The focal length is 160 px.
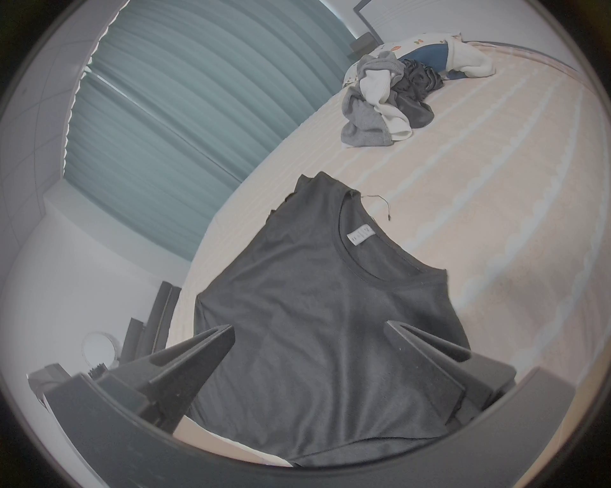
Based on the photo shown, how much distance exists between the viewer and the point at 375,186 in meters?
0.243

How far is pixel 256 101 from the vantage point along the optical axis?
1.079 m

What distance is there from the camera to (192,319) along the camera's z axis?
51.4 cm

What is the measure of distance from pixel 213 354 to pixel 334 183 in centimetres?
29.4

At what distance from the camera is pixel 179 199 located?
158.0 centimetres

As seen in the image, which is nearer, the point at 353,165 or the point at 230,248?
the point at 353,165

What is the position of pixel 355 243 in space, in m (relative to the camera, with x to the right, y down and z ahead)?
(0.064, 0.001, 0.202)

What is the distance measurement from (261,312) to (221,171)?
1.639 meters

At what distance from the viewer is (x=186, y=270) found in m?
2.197

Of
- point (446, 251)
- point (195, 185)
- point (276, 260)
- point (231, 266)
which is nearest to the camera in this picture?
point (446, 251)

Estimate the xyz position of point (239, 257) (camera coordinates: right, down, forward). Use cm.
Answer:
(-18.3, 4.0, 44.1)

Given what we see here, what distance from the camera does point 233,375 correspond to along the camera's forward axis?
0.753 feet

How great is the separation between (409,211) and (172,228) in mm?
2501

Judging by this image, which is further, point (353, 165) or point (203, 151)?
point (203, 151)

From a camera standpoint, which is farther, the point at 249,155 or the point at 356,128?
the point at 249,155

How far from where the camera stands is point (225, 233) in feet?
2.451

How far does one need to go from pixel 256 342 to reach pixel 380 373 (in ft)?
0.647

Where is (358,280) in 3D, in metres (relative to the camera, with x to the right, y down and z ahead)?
(0.061, 0.042, 0.179)

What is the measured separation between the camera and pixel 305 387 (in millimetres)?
150

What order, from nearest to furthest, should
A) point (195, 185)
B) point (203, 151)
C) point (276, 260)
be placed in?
1. point (276, 260)
2. point (203, 151)
3. point (195, 185)

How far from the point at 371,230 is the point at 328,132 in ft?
1.690

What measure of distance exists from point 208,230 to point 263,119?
1.062 metres

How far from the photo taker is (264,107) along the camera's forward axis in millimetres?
1124
